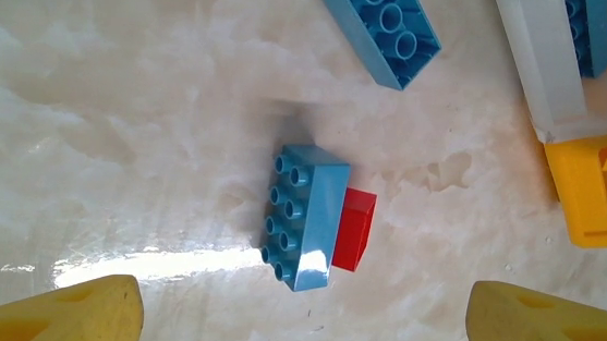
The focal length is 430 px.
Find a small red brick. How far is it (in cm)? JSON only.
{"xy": [353, 227], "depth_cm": 20.5}
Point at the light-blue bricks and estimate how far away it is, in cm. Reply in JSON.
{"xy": [377, 11], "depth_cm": 19.1}
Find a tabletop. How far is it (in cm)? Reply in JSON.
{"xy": [125, 41], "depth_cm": 16.5}
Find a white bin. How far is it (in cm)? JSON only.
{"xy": [522, 31], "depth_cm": 22.3}
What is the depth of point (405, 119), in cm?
24.6
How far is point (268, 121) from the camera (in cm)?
20.4
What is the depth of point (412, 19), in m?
0.20
